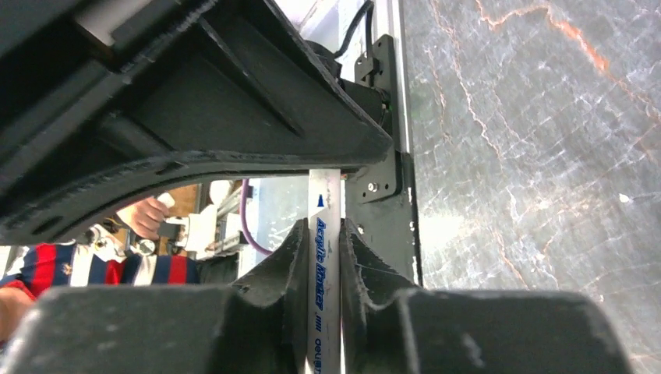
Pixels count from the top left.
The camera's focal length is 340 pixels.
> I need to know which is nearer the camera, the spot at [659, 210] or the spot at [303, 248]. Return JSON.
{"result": "spot at [303, 248]"}
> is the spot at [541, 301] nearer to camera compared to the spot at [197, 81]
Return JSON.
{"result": true}
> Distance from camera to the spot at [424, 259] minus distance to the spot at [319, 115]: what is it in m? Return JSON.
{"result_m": 0.186}
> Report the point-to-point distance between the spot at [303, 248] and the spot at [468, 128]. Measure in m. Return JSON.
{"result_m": 0.234}
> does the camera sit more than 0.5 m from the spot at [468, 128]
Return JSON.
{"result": false}
